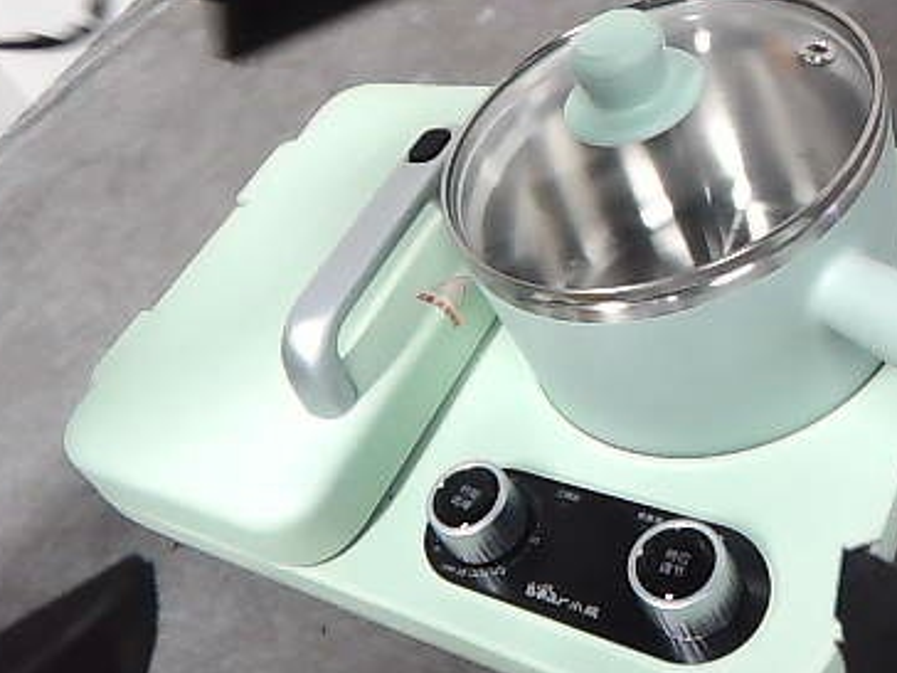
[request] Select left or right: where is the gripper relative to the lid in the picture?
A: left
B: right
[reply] A
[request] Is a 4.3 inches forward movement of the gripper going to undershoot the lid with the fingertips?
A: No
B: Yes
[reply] B
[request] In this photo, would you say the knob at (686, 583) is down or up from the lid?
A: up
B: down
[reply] B
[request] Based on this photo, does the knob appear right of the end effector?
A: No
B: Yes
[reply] B
